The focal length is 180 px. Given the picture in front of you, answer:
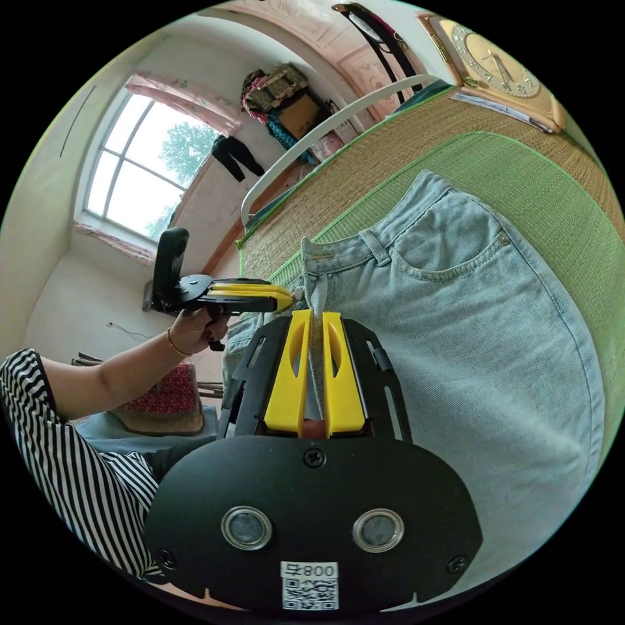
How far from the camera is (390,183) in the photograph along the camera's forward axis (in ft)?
0.864

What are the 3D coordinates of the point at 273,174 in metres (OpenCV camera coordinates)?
(-0.134, -0.463, 0.470)

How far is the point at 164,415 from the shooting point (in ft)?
2.295

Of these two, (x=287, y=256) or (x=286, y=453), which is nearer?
(x=286, y=453)

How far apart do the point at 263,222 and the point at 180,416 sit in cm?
104.8

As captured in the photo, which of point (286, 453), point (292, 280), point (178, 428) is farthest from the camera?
point (178, 428)

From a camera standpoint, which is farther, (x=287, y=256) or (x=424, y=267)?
(x=287, y=256)

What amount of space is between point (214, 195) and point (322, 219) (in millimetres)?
2685

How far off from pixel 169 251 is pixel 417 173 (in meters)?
0.397

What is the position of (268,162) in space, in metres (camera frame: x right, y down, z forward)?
(-0.613, -2.064, 1.847)

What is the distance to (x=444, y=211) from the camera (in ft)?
0.512

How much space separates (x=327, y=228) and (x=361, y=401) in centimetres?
33.5

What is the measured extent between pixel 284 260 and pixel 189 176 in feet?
9.539

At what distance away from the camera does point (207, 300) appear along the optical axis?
196 mm

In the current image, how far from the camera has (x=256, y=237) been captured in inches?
20.67

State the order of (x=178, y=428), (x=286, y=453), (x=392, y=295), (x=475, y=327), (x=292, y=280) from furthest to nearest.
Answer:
(x=178, y=428) > (x=292, y=280) > (x=392, y=295) > (x=475, y=327) > (x=286, y=453)

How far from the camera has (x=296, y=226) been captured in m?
0.402

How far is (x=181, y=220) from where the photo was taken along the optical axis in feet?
6.835

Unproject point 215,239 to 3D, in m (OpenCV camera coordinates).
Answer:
(-1.671, -1.323, 2.622)

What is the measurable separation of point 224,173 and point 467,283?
9.406 ft

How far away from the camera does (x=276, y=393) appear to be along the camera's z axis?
0.069 metres

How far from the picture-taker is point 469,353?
0.134 metres

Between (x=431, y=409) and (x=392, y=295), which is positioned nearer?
(x=431, y=409)
